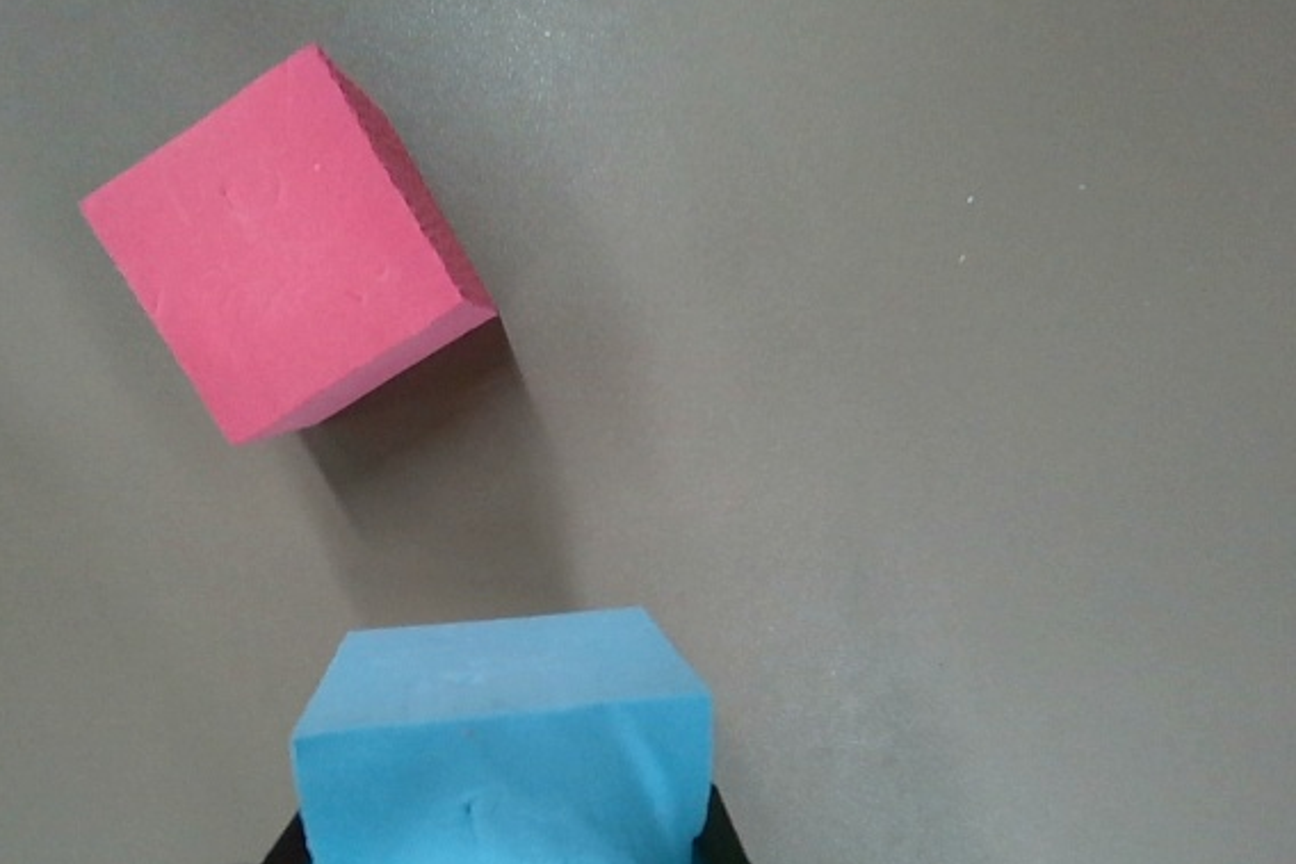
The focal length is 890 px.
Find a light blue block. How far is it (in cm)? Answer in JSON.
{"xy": [503, 773], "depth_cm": 12.4}
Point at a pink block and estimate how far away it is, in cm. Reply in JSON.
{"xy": [284, 242], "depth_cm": 18.6}
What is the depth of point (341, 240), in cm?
18.5
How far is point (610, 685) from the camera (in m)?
0.14
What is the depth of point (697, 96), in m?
0.23
